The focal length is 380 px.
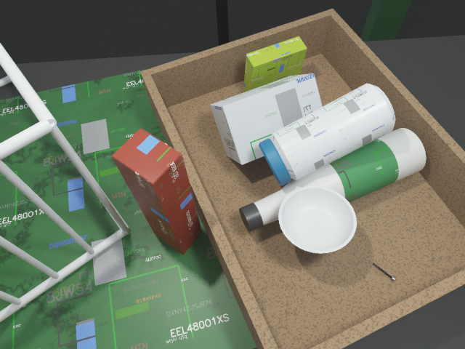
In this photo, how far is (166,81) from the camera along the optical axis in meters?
0.53

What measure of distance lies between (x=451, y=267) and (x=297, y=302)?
185mm

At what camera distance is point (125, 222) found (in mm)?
471

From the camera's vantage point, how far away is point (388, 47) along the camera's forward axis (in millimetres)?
625

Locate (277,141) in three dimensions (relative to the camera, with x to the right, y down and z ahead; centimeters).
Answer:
(4.9, -3.6, 41.0)

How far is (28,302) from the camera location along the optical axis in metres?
0.42

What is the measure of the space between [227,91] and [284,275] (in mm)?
292

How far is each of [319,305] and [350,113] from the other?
0.21 m

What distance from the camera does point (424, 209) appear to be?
47.4cm

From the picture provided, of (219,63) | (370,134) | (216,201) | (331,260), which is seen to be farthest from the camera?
(219,63)

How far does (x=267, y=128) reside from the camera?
0.46 m

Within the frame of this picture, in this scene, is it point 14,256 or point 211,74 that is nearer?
point 14,256

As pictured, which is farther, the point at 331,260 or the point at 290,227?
the point at 331,260

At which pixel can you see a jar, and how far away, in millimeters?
[328, 133], 398 millimeters

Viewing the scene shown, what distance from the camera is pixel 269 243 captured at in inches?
17.98

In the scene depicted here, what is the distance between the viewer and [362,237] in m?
0.46

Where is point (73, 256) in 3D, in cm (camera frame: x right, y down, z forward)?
(-19.3, 9.9, 45.8)

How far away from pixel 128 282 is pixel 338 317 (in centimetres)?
24.0
